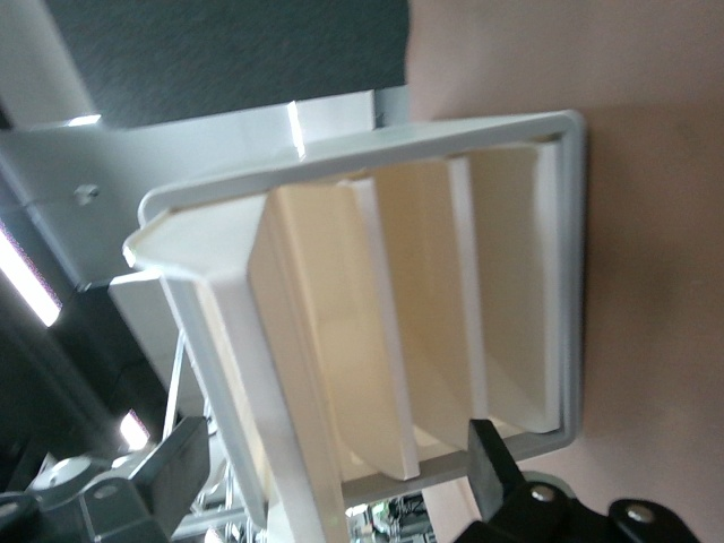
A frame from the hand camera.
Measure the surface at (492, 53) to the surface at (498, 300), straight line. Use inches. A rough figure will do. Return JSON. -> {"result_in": 9}
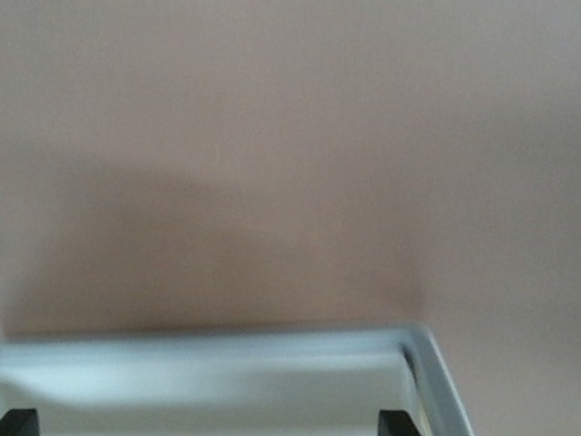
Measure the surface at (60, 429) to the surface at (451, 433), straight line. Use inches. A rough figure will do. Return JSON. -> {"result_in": 9}
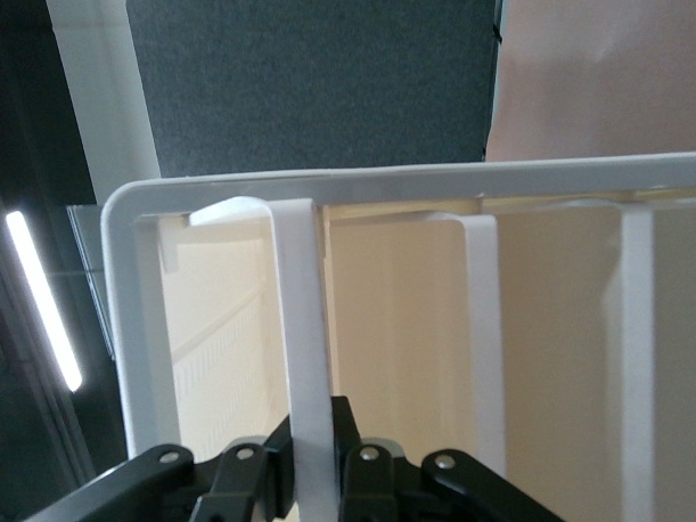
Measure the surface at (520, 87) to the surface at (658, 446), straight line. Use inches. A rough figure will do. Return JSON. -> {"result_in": 16}
